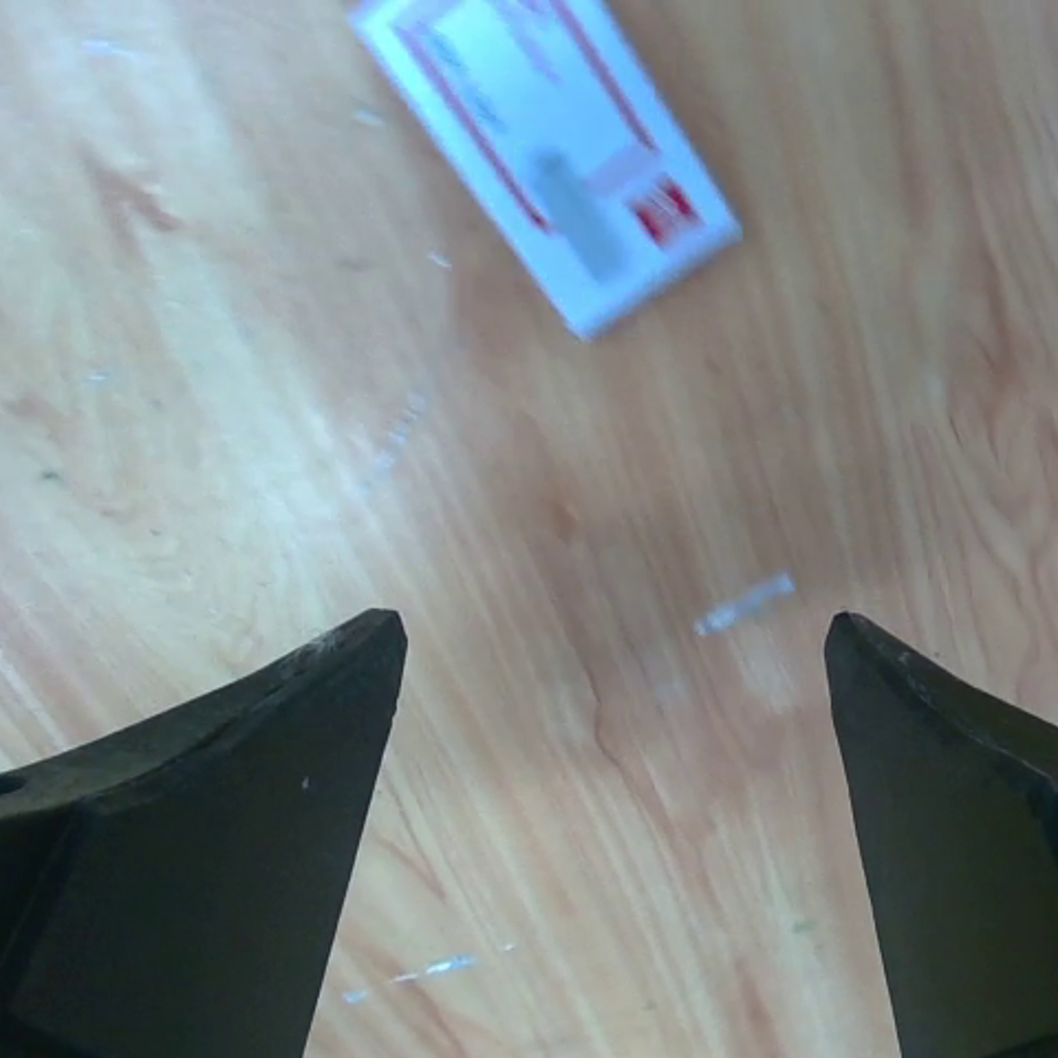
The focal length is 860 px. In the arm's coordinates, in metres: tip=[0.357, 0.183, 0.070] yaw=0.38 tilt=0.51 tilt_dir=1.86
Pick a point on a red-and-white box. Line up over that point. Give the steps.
Red-and-white box: pixel (534, 98)
Going straight down, the gripper lands at: (608, 524)
Gap right in the picture ≈ -0.012 m
Gap up in the picture ≈ 0.090 m
Picture right, in the arm's axes = (cos(yaw), sin(yaw)) = (cos(0.38), sin(0.38)) = (0.929, 0.371)
Picture up, in the arm's axes = (-sin(yaw), cos(yaw)) = (-0.371, 0.929)
Move = gap right × picture right + gap up × picture up = -0.012 × (0.929, 0.371) + 0.090 × (-0.371, 0.929) = (-0.045, 0.079) m
Target = tip + move = (0.357, 0.183) + (-0.045, 0.079) = (0.312, 0.262) m
Distance to move = √((-0.045)² + 0.079²) = 0.091 m
Already lined up (within 0.02 m)? 0.091 ≥ 0.02, so no
